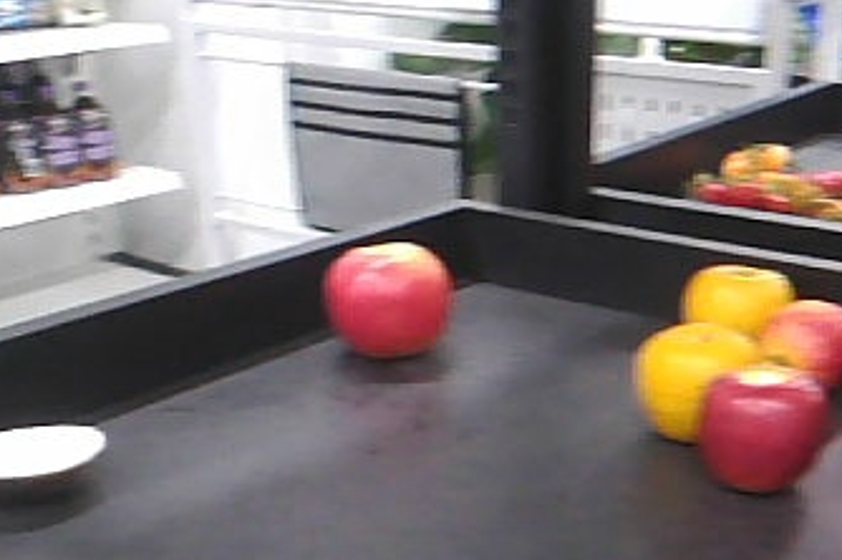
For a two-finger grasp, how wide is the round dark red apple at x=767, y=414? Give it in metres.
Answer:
0.076 metres
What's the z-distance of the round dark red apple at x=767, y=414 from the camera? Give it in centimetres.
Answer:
74.6 centimetres
